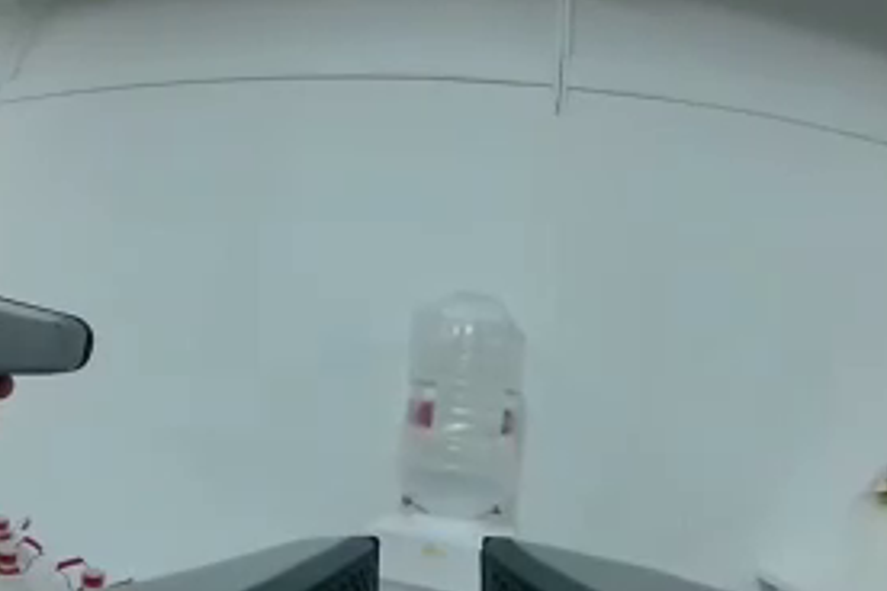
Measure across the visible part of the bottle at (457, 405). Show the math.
Real span ≈ 23.4 cm
Opposite edges: (410, 404), (519, 407)
Span in pixels = √((519 − 410)² + (407 − 404)²) = 109 px
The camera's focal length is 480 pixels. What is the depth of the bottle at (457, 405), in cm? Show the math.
Distance from the camera = focal length × real span / span in pixels = 480 × 23.4 / 109 = 103.0 cm
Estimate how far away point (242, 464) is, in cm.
126.6
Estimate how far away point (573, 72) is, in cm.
143.5
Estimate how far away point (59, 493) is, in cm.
130.0
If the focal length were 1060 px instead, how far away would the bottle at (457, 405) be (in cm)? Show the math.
Distance from the camera = focal length × real span / span in pixels = 1060 × 23.4 / 109 = 227.6 cm
